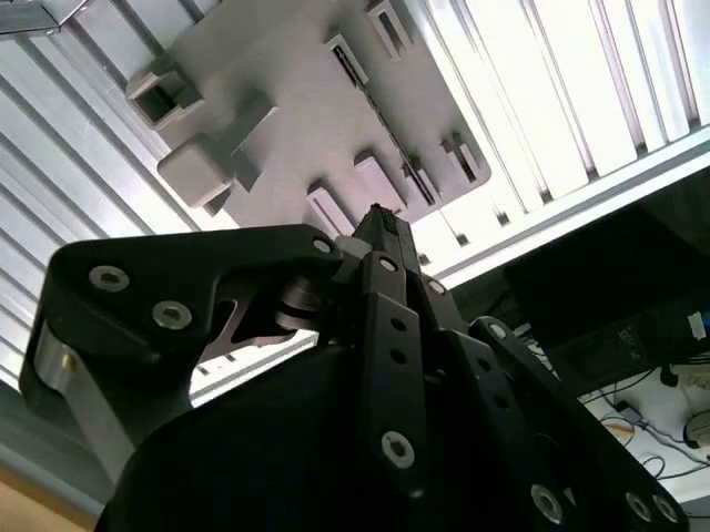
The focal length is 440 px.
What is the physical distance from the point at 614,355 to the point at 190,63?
3.695ft

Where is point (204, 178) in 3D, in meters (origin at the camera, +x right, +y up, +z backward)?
(-0.074, 0.041, -0.217)

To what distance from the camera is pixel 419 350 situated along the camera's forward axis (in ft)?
0.304

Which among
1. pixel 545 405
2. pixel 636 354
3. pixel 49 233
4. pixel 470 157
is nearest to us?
pixel 545 405

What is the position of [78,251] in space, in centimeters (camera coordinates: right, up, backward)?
(-5.1, 0.2, -8.1)

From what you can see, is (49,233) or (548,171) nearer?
(548,171)

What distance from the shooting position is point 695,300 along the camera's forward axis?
0.965m

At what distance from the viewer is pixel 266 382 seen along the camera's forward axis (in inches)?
3.02

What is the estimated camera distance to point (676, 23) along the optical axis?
0.299m

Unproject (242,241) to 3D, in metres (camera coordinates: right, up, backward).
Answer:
(-0.027, 0.005, -0.105)

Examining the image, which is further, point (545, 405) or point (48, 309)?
point (545, 405)

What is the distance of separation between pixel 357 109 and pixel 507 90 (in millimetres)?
113

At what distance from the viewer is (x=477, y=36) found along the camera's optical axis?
0.307 meters

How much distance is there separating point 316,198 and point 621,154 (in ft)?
0.815

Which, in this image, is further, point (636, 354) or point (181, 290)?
point (636, 354)

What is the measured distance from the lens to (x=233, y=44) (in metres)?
0.311

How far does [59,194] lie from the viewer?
382 millimetres

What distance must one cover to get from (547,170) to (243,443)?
358mm

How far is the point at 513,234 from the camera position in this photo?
393 millimetres

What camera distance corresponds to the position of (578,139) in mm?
345

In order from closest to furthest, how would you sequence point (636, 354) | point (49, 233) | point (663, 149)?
point (663, 149) → point (49, 233) → point (636, 354)

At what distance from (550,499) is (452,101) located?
11.99 inches
